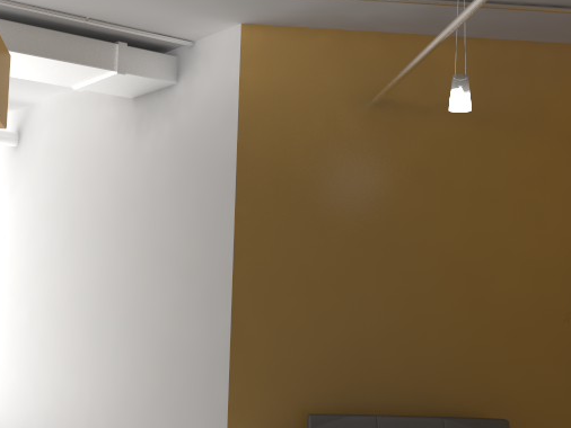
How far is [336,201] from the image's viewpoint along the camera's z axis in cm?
978

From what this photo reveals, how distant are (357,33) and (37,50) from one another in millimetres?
3155

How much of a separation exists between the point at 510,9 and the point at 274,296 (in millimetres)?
3412

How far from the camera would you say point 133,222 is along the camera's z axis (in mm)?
11190

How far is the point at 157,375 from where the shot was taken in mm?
10487

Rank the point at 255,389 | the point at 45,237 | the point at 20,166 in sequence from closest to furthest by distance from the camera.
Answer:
1. the point at 255,389
2. the point at 45,237
3. the point at 20,166

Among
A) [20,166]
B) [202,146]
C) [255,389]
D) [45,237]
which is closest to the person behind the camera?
[255,389]

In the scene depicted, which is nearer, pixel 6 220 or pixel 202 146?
pixel 202 146

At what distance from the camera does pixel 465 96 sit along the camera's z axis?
307 inches

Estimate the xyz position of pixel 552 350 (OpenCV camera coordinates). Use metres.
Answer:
(2.61, 1.34, 9.92)

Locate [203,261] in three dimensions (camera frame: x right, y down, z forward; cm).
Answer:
(-82, 48, 999)

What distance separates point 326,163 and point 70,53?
2793 mm

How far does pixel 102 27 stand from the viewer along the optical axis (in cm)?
1006

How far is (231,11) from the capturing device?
947 centimetres

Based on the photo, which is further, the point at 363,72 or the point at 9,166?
the point at 9,166

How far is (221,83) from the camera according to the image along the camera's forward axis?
32.9 feet

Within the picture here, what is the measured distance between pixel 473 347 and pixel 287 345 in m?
1.83

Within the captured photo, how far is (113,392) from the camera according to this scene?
1121 centimetres

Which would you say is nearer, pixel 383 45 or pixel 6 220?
pixel 383 45

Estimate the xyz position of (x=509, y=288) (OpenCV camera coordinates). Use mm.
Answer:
(2192, 736, 9929)

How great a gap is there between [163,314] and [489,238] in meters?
3.44

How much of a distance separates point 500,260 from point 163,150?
3730mm

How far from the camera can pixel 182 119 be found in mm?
10561
